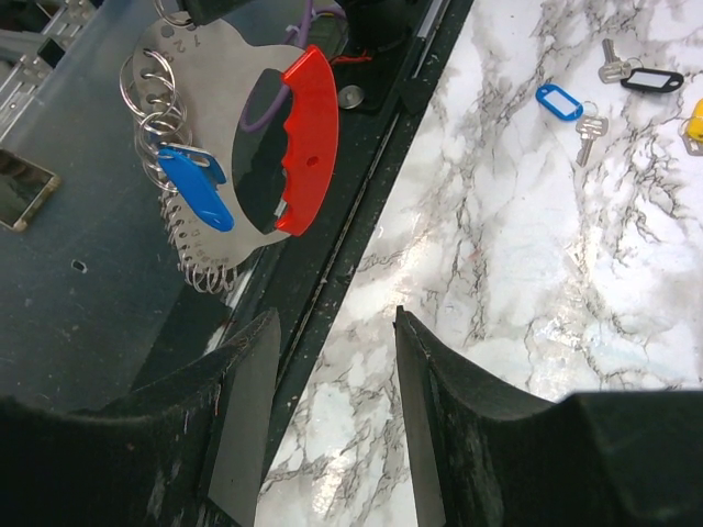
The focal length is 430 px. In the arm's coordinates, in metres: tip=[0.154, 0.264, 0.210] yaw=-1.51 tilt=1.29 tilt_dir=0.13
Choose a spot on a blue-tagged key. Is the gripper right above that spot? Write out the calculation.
Blue-tagged key: pixel (553, 98)
Going straight down, the gripper lands at: (403, 393)
Gap right in the image ≈ 0.152 m
Gap up in the image ≈ 0.253 m
Image right, in the arm's axes = (cos(yaw), sin(yaw)) = (cos(-1.51), sin(-1.51)) = (0.061, -0.998)
Image up, in the arm's axes = (-sin(yaw), cos(yaw)) = (0.998, 0.061)
Move = gap right * image right + gap up * image up = 0.152 * (0.061, -0.998) + 0.253 * (0.998, 0.061) = (0.262, -0.136) m
Goal = tip + move = (0.154, 0.264) + (0.262, -0.136) = (0.416, 0.128) m
Distance to move = sqrt(0.262^2 + (-0.136)^2) = 0.295 m
Lined up (within 0.02 m)? 0.295 >= 0.02, so no
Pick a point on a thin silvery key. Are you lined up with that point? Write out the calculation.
Thin silvery key: pixel (591, 126)
Going straight down, the gripper lands at: (403, 393)
Gap right in the image ≈ 0.176 m
Gap up in the image ≈ 0.217 m
Image right, in the arm's axes = (cos(yaw), sin(yaw)) = (cos(-1.51), sin(-1.51)) = (0.061, -0.998)
Image up, in the arm's axes = (-sin(yaw), cos(yaw)) = (0.998, 0.061)
Move = gap right * image right + gap up * image up = 0.176 * (0.061, -0.998) + 0.217 * (0.998, 0.061) = (0.227, -0.162) m
Goal = tip + move = (0.154, 0.264) + (0.227, -0.162) = (0.381, 0.102) m
Distance to move = sqrt(0.227^2 + (-0.162)^2) = 0.279 m
Lined up (within 0.02 m)? 0.279 >= 0.02, so no
